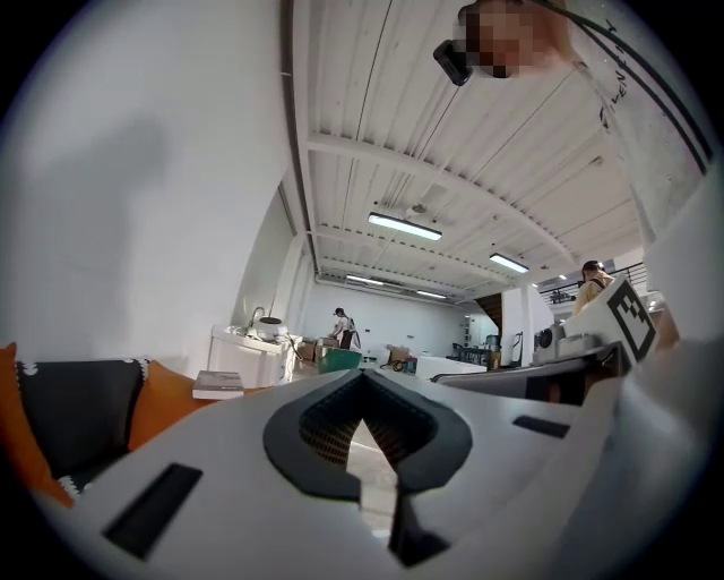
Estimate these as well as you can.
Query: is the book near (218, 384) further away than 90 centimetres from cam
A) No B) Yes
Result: A
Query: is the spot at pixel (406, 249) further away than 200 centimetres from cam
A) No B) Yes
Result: B
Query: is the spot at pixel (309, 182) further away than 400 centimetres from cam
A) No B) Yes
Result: A
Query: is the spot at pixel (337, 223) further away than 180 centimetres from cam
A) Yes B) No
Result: A
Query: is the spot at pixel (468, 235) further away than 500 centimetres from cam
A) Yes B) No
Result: B
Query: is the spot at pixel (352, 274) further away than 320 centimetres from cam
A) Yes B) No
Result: A
